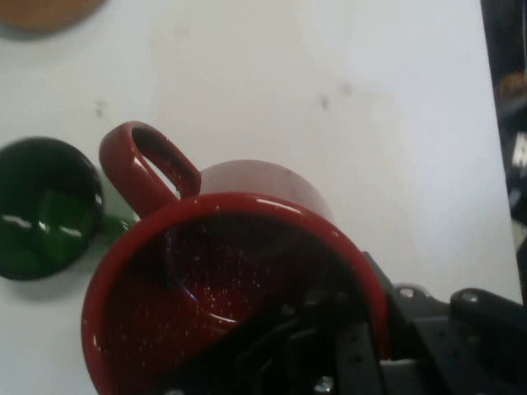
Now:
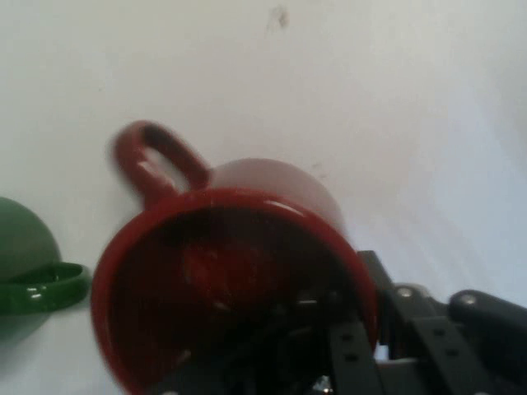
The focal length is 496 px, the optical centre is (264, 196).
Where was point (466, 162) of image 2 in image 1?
[428, 219]
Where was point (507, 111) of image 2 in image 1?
[461, 192]
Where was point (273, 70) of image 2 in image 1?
[313, 131]
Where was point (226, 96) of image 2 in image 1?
[279, 140]
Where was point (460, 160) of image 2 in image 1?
[425, 216]
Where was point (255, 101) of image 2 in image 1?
[297, 148]
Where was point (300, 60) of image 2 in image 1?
[332, 128]
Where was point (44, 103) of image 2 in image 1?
[157, 117]
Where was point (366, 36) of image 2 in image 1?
[378, 124]
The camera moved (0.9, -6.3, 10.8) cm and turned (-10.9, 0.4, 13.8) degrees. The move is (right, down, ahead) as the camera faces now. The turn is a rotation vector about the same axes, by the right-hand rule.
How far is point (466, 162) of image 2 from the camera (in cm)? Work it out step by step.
In image 1: (428, 219)
Lens distortion: small
With the camera's turn undone = (428, 219) rotated by (10.9, -0.4, -13.8) degrees = (416, 85)
Shift in y = 85 − 162 = -77 px
Pixels from centre = 85 − 196 = -111 px
Depth = (focal length × move down − pixels from centre × move ahead) / shift = (496 × (-6.3) − (-111) × 10.8) / (-77) = (-3124.8 − (-1198.8)) / (-77) = -1926 / (-77) = 25.0 cm
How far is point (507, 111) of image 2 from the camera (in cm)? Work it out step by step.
In image 1: (461, 192)
Lens distortion: small
With the camera's turn undone = (461, 192) rotated by (10.9, -0.4, -13.8) degrees = (444, 49)
Shift in x = 444 − 507 = -63 px
Pixels from centre = 444 − 264 = 180 px
Depth = (focal length × move right − pixels from centre × move ahead) / shift = (496 × 0.9 − 180 × 10.8) / (-63) = (446.4 − 1944) / (-63) = -1497.6 / (-63) = 23.8 cm
